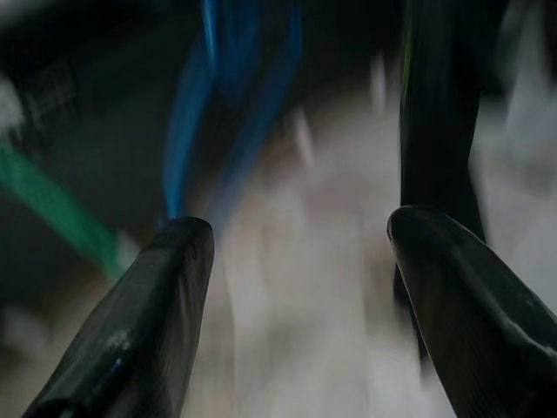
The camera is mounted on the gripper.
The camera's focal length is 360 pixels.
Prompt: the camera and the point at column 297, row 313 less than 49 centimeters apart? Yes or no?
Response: no

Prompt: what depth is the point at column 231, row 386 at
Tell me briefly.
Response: That's 83.2 centimeters.

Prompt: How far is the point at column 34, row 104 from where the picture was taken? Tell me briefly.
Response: I'd estimate 86.4 centimeters.

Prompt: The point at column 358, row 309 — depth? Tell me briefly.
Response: The point at column 358, row 309 sits about 84.4 centimeters away.

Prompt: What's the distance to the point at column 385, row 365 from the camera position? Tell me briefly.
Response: Approximately 76.2 centimeters.

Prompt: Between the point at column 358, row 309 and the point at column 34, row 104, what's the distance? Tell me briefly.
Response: Roughly 93.6 centimeters.

